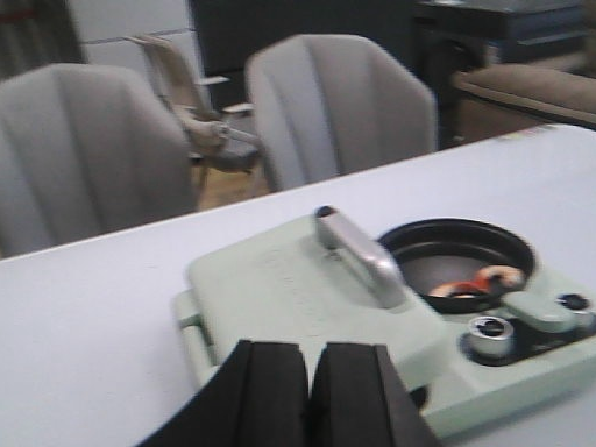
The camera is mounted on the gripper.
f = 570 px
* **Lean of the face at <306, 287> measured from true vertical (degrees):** 81
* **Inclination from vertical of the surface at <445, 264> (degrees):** 88
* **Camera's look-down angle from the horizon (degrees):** 25
